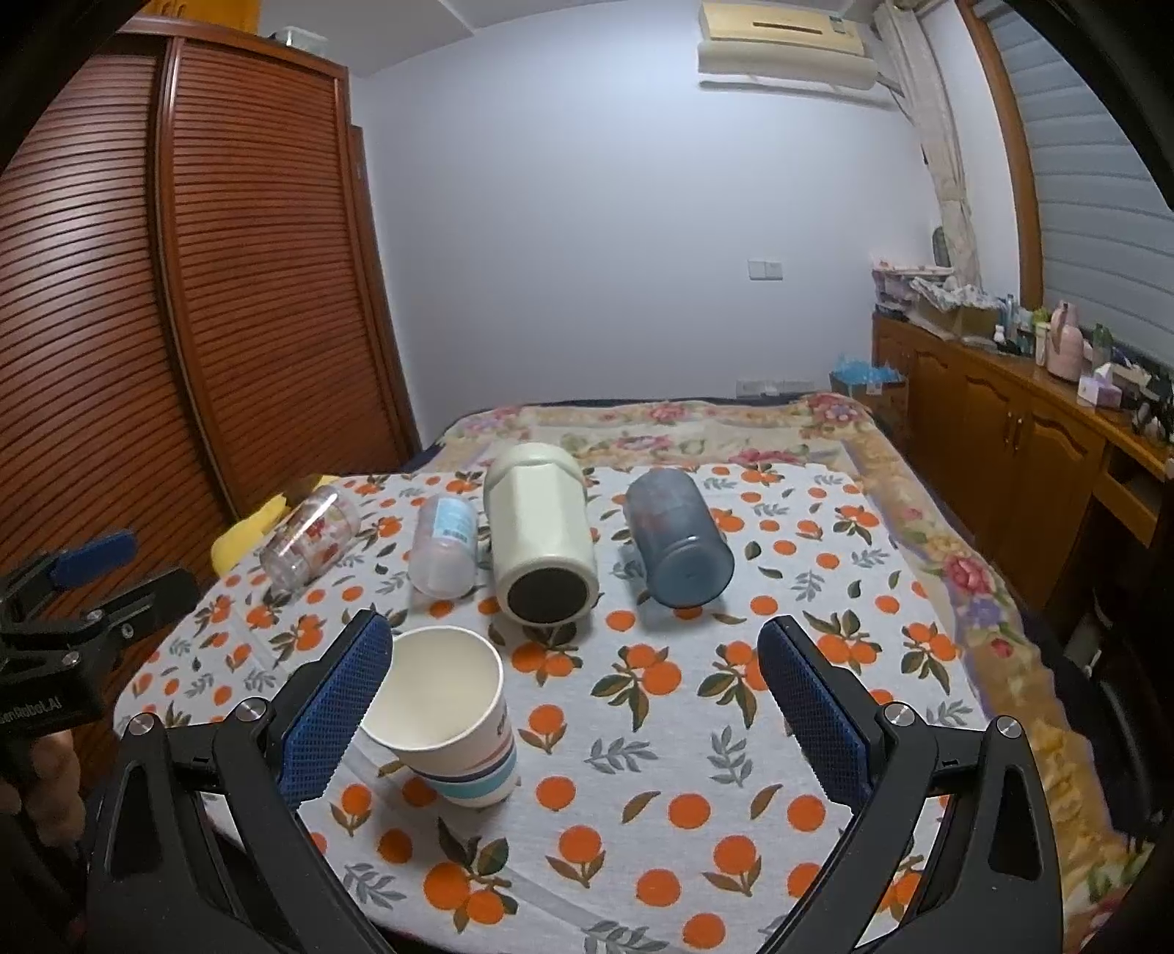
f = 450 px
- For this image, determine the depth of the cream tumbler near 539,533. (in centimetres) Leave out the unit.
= 29.2
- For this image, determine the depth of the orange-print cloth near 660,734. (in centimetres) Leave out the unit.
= 22.3
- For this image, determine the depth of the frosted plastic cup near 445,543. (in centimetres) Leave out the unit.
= 32.9
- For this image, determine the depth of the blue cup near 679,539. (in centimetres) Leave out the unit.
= 29.2
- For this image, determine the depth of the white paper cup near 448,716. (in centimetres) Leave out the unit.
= 20.4
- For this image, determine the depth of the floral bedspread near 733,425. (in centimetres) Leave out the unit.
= 128.0
